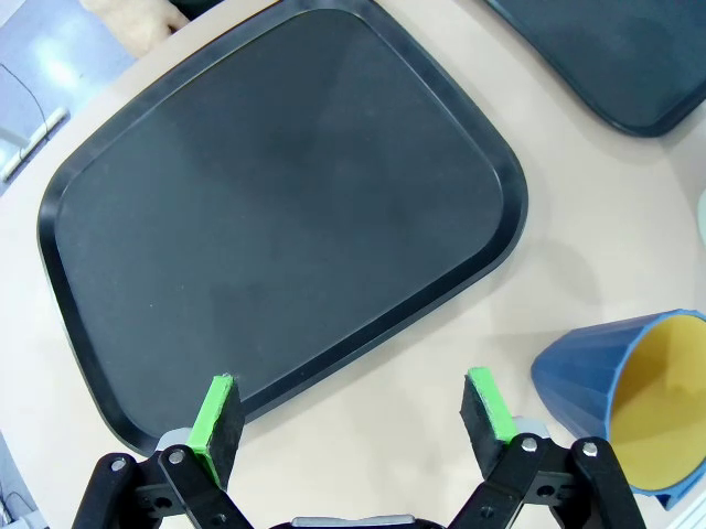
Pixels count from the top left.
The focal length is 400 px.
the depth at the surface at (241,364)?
25.0 centimeters
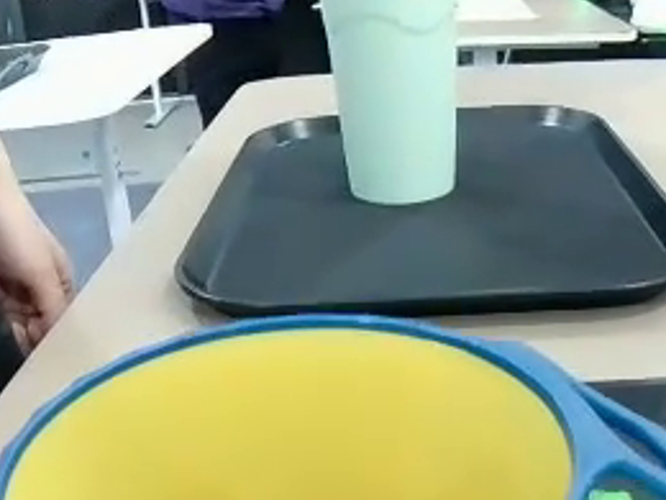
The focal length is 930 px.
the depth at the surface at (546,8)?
203.5 centimeters
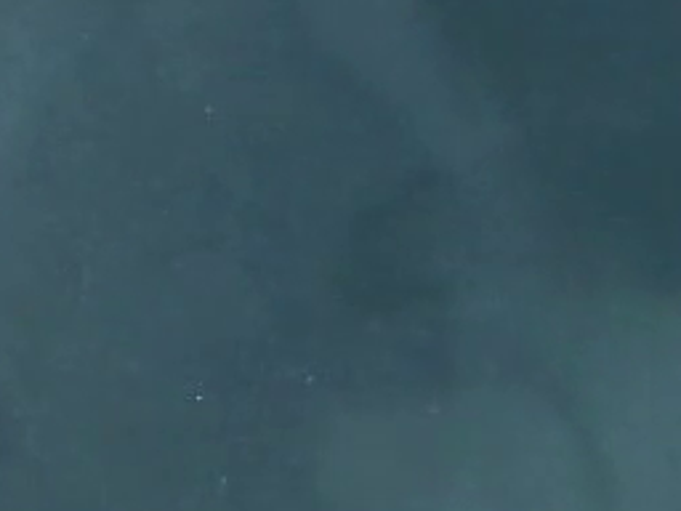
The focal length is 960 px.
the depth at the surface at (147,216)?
25.0 centimeters
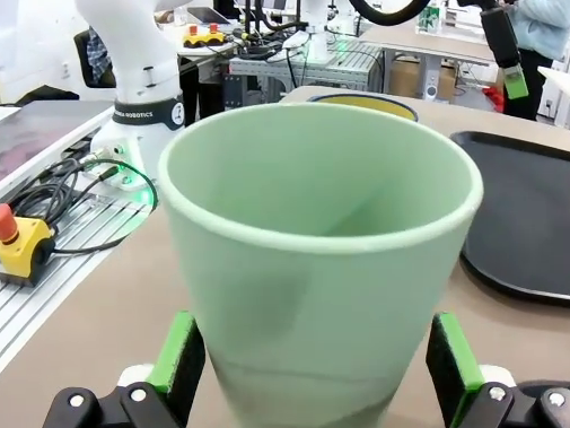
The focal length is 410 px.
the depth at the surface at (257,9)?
192.8 centimeters
